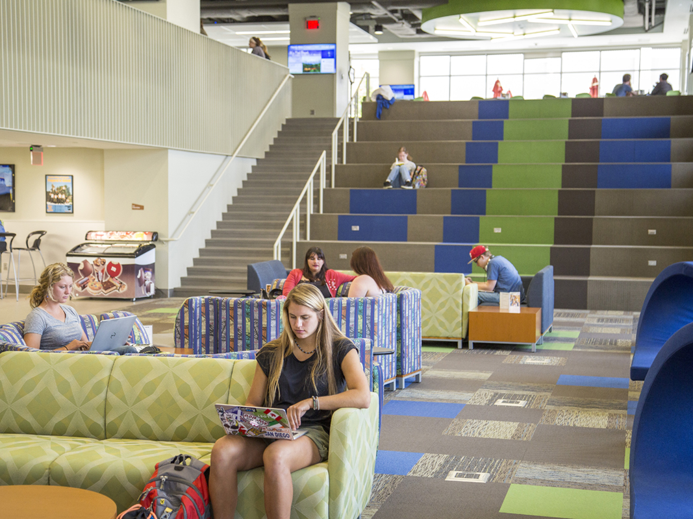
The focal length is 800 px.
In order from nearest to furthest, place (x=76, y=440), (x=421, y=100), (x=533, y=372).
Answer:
1. (x=76, y=440)
2. (x=533, y=372)
3. (x=421, y=100)

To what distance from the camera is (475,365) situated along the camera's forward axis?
728 centimetres

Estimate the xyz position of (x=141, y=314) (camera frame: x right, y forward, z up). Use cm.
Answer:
(-268, 1042, -72)

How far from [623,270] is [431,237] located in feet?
9.96

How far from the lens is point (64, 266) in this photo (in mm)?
4788

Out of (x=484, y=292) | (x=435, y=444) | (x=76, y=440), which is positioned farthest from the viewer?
(x=484, y=292)

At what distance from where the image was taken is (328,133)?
16064 millimetres

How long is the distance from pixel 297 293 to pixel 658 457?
157 centimetres

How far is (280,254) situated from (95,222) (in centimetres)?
309

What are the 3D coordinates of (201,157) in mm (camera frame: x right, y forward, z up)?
(-2428, 13290, 1696)

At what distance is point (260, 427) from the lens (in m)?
3.14

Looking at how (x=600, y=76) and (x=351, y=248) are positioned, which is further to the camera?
(x=600, y=76)

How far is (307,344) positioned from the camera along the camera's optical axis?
3.49 m

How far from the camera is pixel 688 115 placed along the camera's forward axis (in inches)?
573

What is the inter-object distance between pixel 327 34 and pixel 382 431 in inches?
545

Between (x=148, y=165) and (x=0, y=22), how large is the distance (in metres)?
3.60

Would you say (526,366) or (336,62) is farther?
(336,62)

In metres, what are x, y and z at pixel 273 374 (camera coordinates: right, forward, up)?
(-0.32, 3.44, -0.50)

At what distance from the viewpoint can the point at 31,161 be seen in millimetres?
12972

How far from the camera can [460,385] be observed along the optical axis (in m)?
6.47

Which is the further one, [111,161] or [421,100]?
[421,100]

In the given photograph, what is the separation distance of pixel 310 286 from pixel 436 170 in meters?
11.2

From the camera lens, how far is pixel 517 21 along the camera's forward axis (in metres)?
17.8
